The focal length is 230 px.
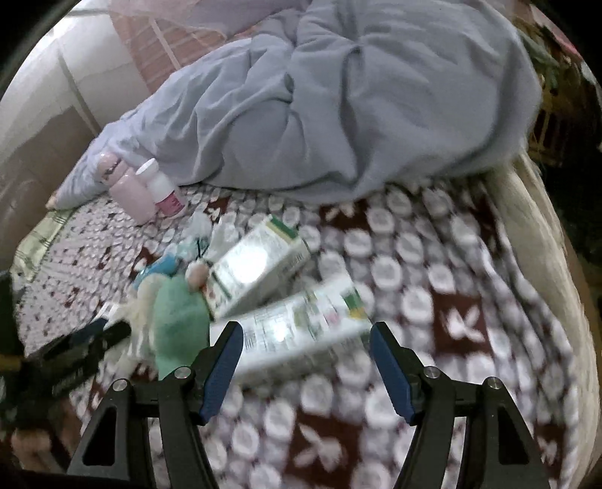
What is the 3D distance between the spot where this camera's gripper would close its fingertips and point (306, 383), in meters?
0.057

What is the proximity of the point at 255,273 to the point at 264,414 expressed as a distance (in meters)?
0.115

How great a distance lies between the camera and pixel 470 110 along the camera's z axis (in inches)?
4.75

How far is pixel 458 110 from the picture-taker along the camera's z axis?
0.124 metres

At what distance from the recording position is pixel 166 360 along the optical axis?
0.519 feet

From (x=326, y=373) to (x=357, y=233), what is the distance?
0.125 metres

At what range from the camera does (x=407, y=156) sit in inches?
6.29

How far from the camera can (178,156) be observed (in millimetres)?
304

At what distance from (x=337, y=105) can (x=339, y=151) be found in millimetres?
45

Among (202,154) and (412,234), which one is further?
(202,154)

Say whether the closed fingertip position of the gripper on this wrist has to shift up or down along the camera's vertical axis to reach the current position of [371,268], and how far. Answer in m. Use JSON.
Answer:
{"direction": "up", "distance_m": 0.035}

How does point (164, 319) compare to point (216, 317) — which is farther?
point (216, 317)

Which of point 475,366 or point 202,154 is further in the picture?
point 202,154

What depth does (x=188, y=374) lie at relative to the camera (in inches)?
2.78

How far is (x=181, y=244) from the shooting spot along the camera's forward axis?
0.249 m

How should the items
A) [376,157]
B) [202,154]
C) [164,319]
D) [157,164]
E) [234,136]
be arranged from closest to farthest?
1. [164,319]
2. [376,157]
3. [234,136]
4. [202,154]
5. [157,164]

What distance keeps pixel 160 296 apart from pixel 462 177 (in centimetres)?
31.6

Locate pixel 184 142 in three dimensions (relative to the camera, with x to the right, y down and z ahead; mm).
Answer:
(-171, -180, 270)

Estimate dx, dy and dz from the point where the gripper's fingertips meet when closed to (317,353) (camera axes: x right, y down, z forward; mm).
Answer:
(8, 18, 11)

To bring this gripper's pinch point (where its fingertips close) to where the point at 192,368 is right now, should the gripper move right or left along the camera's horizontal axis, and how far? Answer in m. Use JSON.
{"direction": "left", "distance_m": 0.044}

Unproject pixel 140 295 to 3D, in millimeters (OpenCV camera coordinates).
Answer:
(-167, 29, 196)

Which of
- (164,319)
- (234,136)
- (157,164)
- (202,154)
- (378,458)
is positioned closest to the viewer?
(378,458)

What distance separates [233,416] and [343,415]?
8.8 cm

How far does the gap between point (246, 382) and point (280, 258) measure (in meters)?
0.104

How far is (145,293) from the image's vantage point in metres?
0.195

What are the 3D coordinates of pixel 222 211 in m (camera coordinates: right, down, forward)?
(-0.113, -0.077, 0.306)

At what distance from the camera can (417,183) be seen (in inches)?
7.90
